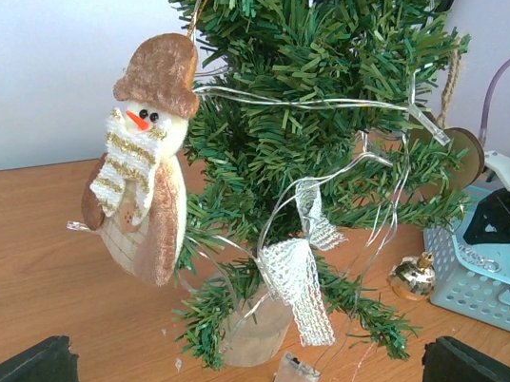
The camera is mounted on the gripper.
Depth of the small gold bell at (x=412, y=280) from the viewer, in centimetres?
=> Its depth is about 30.2cm.
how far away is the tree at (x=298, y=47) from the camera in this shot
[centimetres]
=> Looks like 15.1cm.
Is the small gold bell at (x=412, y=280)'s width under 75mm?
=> yes
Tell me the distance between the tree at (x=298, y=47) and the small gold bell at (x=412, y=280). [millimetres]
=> 223mm
